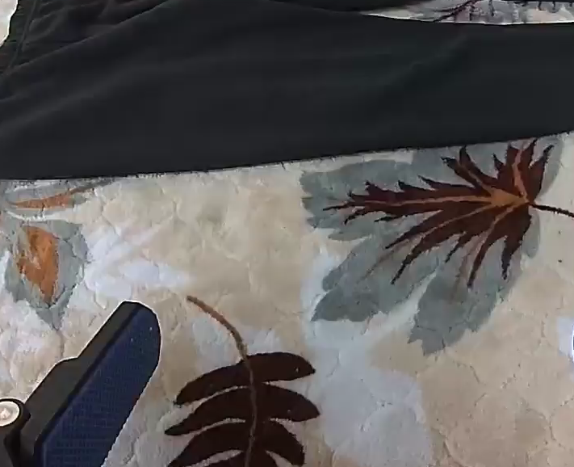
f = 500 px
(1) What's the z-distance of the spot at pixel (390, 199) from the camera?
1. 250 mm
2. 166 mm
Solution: 1.
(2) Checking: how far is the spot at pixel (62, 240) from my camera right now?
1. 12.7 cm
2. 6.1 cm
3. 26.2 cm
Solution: 3.
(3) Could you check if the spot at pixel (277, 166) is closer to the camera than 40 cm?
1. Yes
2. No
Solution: 1.
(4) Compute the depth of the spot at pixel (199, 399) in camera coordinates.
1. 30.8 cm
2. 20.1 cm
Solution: 2.
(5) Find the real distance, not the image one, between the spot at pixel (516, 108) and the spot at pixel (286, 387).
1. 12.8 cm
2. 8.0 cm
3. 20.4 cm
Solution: 3.
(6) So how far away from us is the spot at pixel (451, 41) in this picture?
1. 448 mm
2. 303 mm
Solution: 2.
